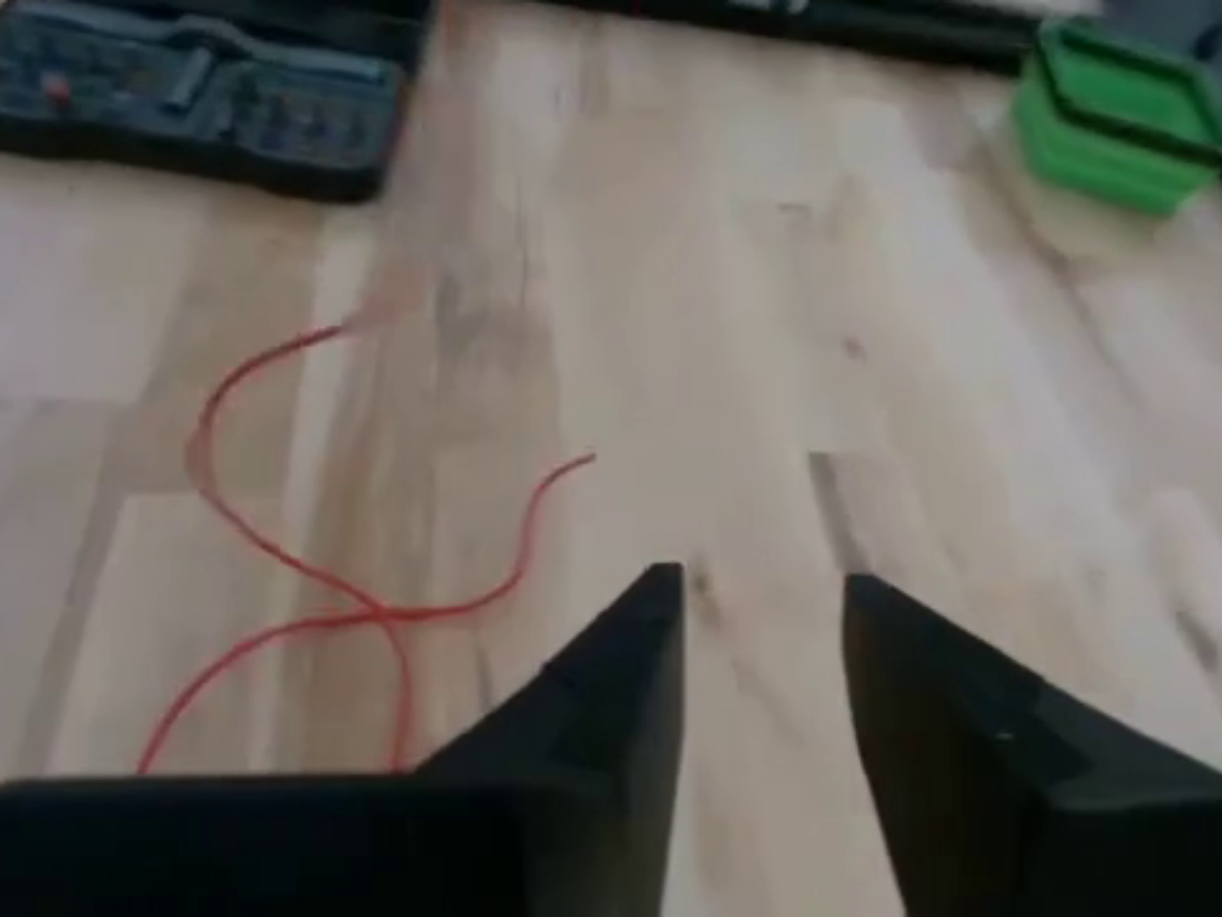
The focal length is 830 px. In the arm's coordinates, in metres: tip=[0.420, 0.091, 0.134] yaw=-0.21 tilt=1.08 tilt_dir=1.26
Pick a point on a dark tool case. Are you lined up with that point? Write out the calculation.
Dark tool case: pixel (182, 92)
Spot straight below the gripper: (637, 876)
Error right in the image: about -0.201 m
Error up in the image: about 0.265 m
Image right, in the arm's axes = (cos(yaw), sin(yaw)) = (cos(-0.21), sin(-0.21)) = (0.978, -0.208)
Image up, in the arm's axes = (-sin(yaw), cos(yaw)) = (0.208, 0.978)
Move = error right * image right + error up * image up = -0.201 * (0.978, -0.208) + 0.265 * (0.208, 0.978) = (-0.141, 0.301) m
Target = tip + move = (0.420, 0.091) + (-0.141, 0.301) = (0.279, 0.392) m
Distance to move = sqrt((-0.141)^2 + 0.301^2) = 0.332 m
Lined up (within 0.02 m)? 0.332 >= 0.02, so no
